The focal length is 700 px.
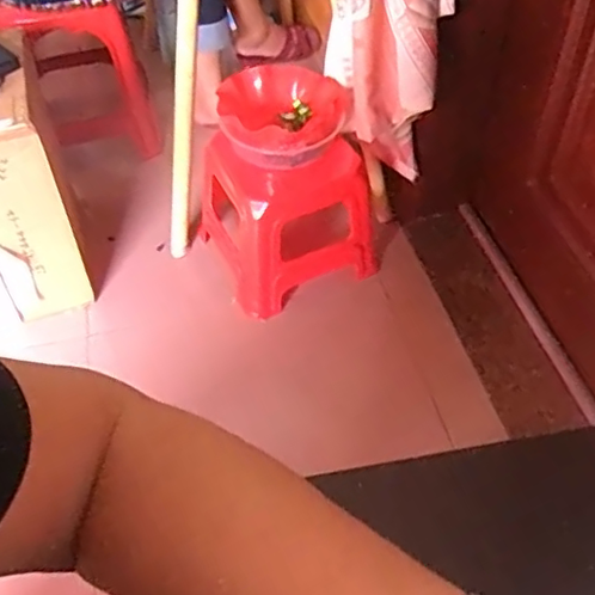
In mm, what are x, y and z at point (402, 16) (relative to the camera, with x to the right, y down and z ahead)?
(168, -450, 1076)

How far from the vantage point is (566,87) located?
3.785 ft

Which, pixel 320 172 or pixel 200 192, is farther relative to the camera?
pixel 200 192

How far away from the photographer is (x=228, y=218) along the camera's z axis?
158.1 cm

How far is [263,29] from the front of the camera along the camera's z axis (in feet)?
5.59

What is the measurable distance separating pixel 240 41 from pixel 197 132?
27.4cm

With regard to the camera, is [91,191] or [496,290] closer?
[496,290]

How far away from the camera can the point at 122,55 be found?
5.299ft

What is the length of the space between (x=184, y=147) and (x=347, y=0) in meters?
0.43

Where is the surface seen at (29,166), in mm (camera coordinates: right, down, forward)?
(-448, -218, 1138)

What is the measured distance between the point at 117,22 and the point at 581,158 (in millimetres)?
1031

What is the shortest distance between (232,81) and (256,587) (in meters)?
1.22

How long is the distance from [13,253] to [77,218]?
48.8cm

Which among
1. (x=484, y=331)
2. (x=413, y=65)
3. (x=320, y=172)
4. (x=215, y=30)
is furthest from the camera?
(x=215, y=30)

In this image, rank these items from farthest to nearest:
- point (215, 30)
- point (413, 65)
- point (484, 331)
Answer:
point (215, 30)
point (484, 331)
point (413, 65)

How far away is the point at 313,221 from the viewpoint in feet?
4.36

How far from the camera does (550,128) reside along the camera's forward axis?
122.9 centimetres

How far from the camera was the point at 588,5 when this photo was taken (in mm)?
1074

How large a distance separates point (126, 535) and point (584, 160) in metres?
1.03

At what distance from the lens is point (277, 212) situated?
131.2cm

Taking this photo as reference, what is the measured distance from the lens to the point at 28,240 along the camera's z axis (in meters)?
1.26

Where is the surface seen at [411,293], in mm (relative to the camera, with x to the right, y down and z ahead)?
(235, -11, 1447)

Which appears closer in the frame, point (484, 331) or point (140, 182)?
point (484, 331)
